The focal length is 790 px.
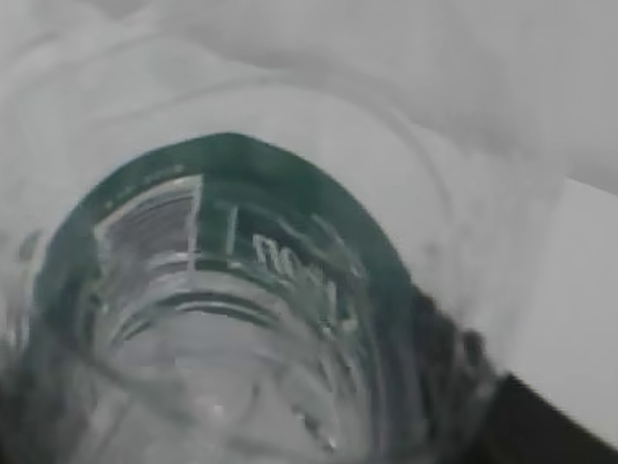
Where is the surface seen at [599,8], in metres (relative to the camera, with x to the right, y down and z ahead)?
(0.120, -0.093, 0.337)

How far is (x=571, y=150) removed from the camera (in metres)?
0.38

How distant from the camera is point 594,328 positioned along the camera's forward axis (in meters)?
0.30

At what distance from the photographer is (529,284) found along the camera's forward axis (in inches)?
12.09

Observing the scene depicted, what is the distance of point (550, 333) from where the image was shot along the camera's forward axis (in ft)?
0.95

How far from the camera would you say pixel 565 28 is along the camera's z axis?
0.35m

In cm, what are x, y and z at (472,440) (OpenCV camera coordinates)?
(1.6, 2.1, 8.4)

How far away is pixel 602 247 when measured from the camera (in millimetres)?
335

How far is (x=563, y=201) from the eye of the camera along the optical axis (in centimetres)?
35.4

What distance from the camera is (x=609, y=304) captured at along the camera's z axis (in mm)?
311

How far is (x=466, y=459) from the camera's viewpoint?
87mm
